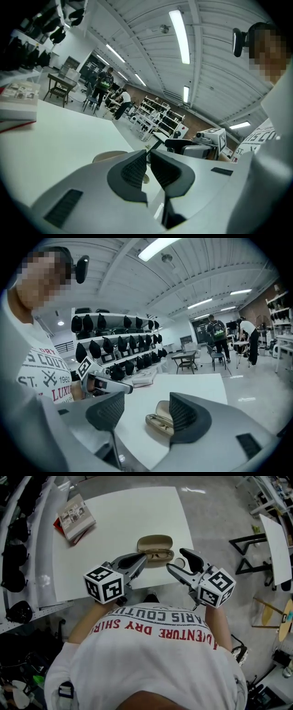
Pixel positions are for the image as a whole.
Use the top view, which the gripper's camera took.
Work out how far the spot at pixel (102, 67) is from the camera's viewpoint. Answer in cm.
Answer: 405.5 centimeters
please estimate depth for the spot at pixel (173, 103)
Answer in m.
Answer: 4.275 meters
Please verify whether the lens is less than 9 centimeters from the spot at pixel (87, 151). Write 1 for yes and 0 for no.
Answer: 0
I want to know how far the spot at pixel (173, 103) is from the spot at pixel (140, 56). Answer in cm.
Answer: 328.1 centimeters
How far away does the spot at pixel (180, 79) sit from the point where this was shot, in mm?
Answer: 2485 millimeters
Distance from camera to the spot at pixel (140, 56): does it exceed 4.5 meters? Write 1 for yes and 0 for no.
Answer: 0
